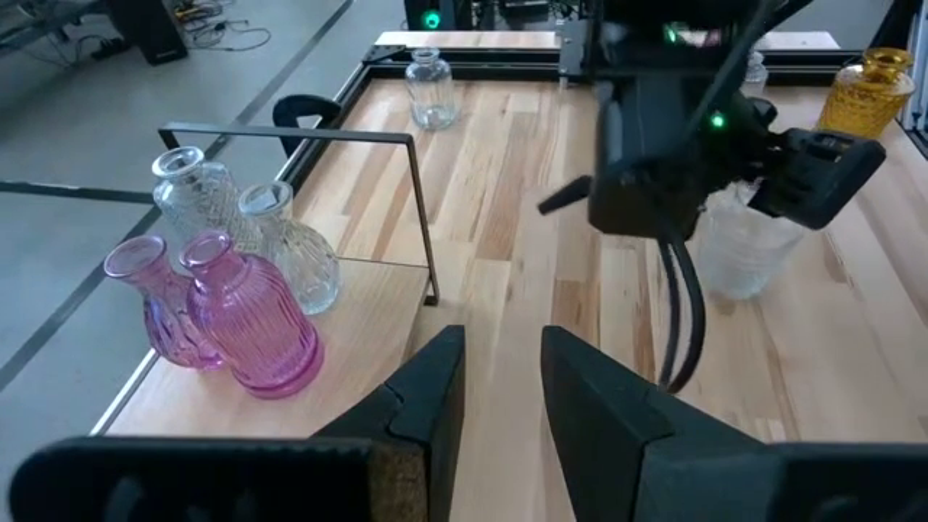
Prompt: With the gripper opened to 4 cm, will the ribbed pink vase near x=247, y=312 fit between the fingers?
Response: No

Prompt: distance camera the yellow vase near x=875, y=86
Response: Around 51.3 cm

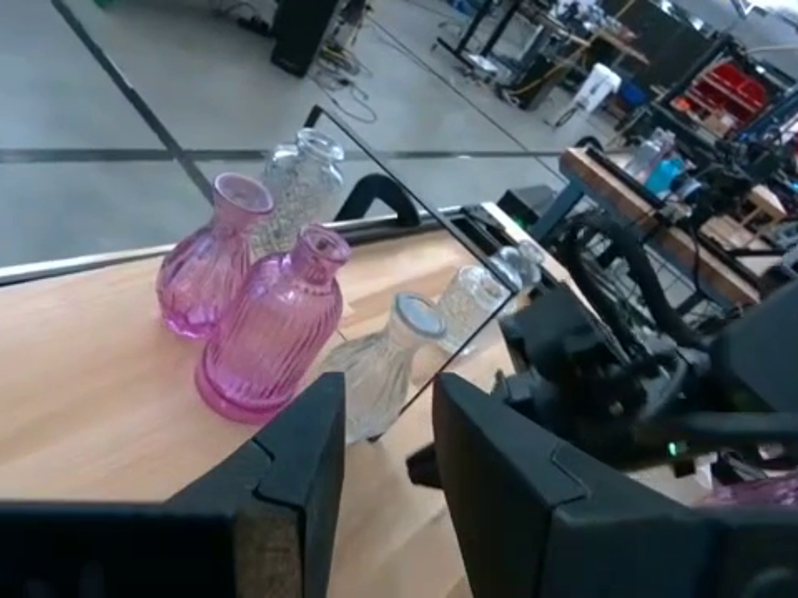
Prompt: distance camera the ribbed pink vase near x=275, y=329
Response: Around 30.3 cm

